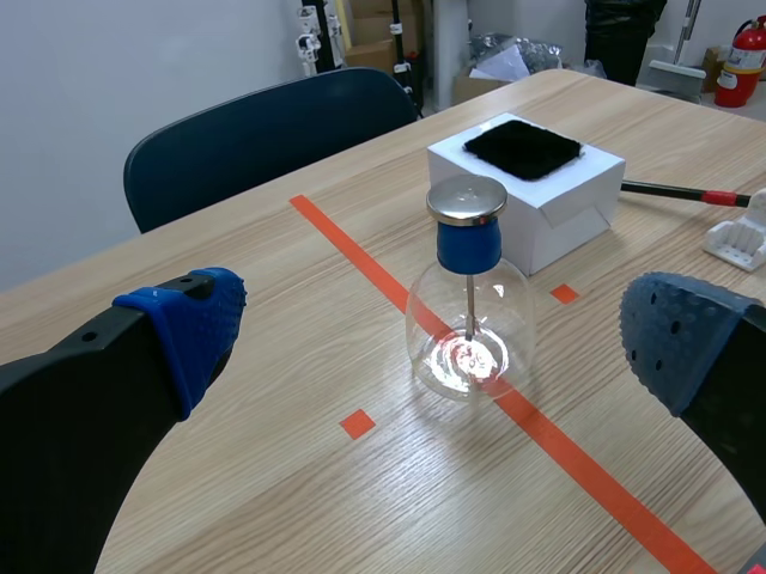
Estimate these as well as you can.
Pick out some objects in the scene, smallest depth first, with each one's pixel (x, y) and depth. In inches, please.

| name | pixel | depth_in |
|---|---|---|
| clear glass jar | [455, 365] | 12.4 |
| white box | [546, 219] | 16.0 |
| black rod | [730, 199] | 17.6 |
| dark blue chair | [189, 165] | 24.7 |
| white plastic part | [308, 46] | 65.8 |
| white plastic part | [335, 30] | 73.2 |
| red fire extinguisher | [743, 68] | 82.1 |
| black trash bag | [618, 31] | 83.3 |
| cardboard box | [380, 55] | 84.5 |
| cardboard box | [715, 57] | 86.9 |
| cardboard box | [372, 20] | 88.8 |
| cardboard box | [466, 89] | 90.7 |

